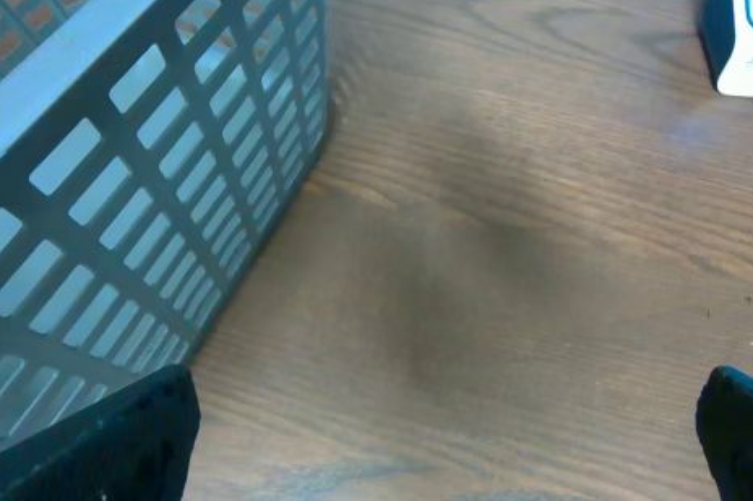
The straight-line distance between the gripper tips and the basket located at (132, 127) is 157 mm.
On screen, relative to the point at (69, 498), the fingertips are higher.
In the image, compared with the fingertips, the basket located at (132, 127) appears higher.
